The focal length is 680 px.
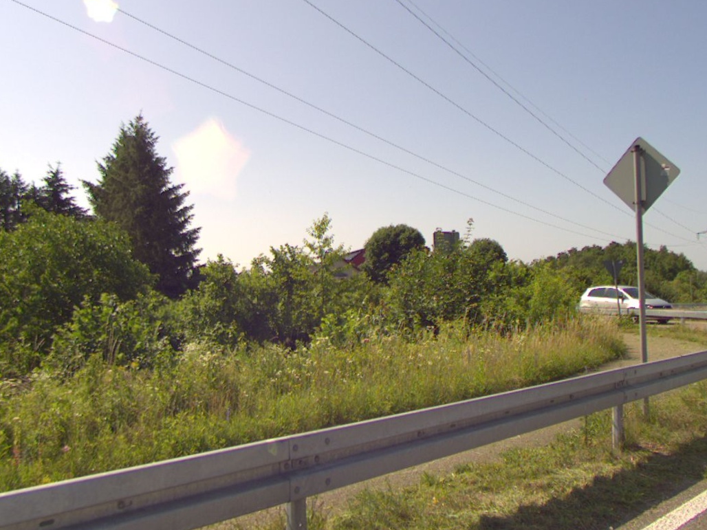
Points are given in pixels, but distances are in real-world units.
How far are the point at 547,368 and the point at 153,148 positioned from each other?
33.7 m

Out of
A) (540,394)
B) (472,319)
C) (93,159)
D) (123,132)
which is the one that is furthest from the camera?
(93,159)

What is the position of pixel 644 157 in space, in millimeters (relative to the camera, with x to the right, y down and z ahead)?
(3033, -1088, 7679)

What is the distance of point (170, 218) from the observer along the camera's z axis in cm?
3951

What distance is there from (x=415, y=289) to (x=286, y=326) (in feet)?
18.5

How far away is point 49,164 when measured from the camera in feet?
207

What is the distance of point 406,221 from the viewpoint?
74.6 meters

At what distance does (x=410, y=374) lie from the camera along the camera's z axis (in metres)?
10.2

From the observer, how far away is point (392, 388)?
9298mm

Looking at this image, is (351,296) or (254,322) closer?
(254,322)

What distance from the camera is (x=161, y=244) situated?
39.3m

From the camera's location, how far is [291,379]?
31.3ft

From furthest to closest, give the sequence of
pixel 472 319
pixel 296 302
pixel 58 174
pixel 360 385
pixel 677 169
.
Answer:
1. pixel 58 174
2. pixel 296 302
3. pixel 472 319
4. pixel 360 385
5. pixel 677 169

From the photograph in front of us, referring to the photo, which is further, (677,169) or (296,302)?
(296,302)

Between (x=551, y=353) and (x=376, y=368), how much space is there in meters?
4.74

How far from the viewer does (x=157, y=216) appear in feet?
134

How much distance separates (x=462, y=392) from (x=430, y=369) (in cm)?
61

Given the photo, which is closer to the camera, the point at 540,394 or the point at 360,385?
the point at 360,385

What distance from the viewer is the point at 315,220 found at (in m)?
22.3

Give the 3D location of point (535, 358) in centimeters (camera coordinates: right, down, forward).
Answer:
(319, 161, 1268)

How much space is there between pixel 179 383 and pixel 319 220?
48.7 ft

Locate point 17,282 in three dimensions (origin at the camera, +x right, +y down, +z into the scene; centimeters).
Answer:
(-1076, 55, 2075)

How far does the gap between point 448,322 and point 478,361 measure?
5862 mm
